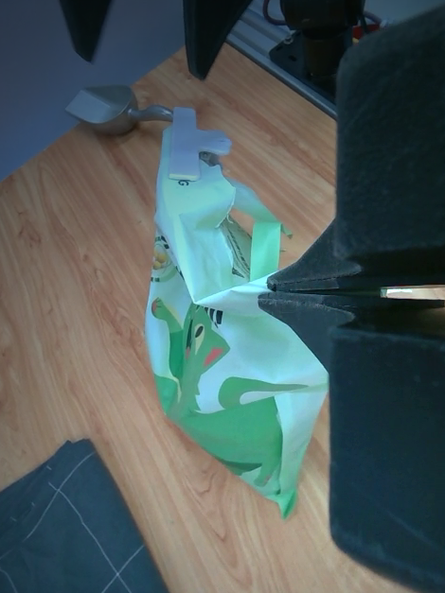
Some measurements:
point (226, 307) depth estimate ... 16.5 cm.
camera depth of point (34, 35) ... 54.1 cm.
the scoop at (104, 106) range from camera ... 58.1 cm.
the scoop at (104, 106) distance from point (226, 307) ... 55.1 cm.
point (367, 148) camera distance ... 3.2 cm.
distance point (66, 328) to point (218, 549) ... 29.8 cm.
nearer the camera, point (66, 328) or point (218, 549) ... Point (218, 549).
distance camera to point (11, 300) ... 50.9 cm.
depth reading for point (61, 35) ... 55.6 cm.
